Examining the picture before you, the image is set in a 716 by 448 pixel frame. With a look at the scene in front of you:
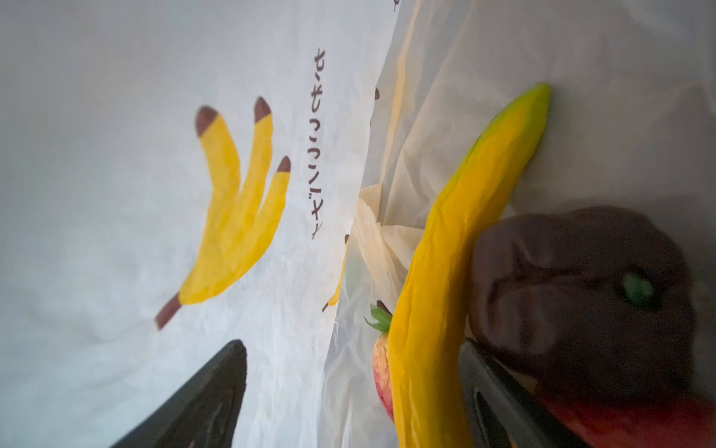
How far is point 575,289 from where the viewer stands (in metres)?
0.07

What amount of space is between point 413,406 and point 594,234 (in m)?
0.08

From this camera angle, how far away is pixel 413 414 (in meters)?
0.10

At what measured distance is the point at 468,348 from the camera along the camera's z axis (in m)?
0.09

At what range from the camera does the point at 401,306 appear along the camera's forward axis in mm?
113

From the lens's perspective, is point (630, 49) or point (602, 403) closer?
point (602, 403)

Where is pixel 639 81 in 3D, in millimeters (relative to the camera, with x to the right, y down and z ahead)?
(103, -45, 89)

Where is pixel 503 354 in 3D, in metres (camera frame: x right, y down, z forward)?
(0.049, 0.041, 0.081)

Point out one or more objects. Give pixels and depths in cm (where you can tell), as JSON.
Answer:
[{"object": "dark brown round fruit", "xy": [581, 302], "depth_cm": 6.8}, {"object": "yellow banana", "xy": [464, 251]}, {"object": "red strawberry", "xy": [383, 369]}]

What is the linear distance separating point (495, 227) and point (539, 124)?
5.1 cm

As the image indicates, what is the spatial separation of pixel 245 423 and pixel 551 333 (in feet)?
0.98

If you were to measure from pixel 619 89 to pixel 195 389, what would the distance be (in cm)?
17.0

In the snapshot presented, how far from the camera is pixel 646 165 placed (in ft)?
0.29

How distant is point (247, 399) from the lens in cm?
25.6

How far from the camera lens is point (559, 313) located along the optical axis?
2.77 inches

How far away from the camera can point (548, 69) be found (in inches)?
4.34

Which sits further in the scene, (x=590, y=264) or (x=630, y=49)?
(x=630, y=49)
